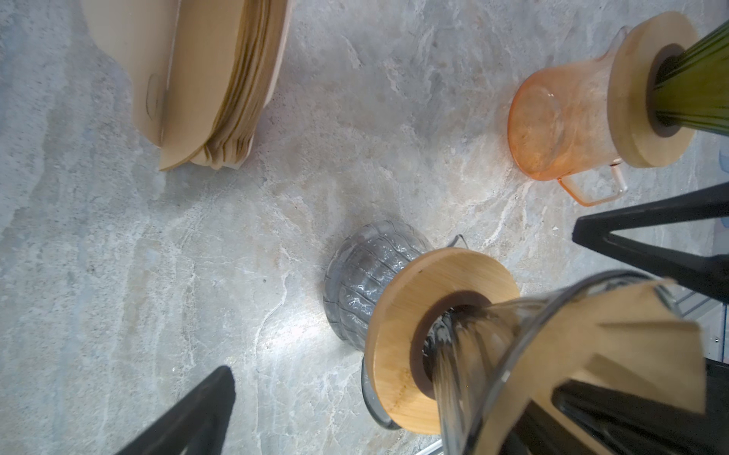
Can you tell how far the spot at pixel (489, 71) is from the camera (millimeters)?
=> 255 mm
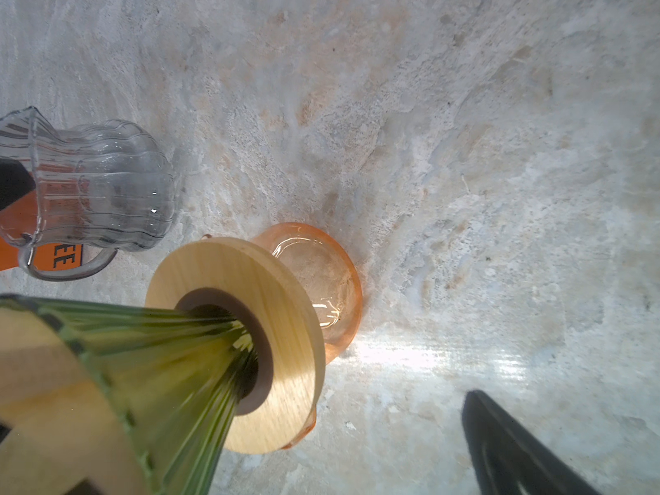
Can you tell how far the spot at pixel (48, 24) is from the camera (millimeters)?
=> 287 mm
